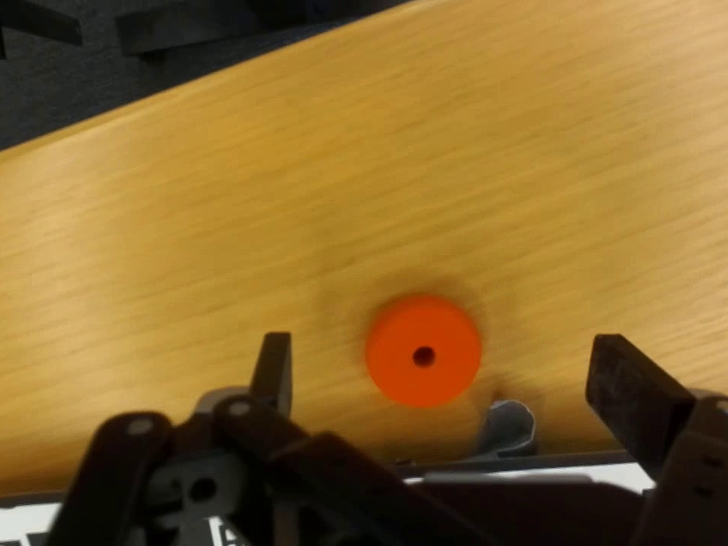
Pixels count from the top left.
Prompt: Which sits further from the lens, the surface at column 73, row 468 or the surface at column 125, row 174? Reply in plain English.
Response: Of the surface at column 125, row 174 and the surface at column 73, row 468, the one sitting further away is the surface at column 73, row 468.

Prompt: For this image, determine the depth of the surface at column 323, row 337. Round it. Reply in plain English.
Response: From the viewpoint of this photo, the surface at column 323, row 337 is 18 cm away.

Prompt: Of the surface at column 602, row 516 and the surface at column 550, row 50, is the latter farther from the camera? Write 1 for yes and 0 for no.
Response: 1

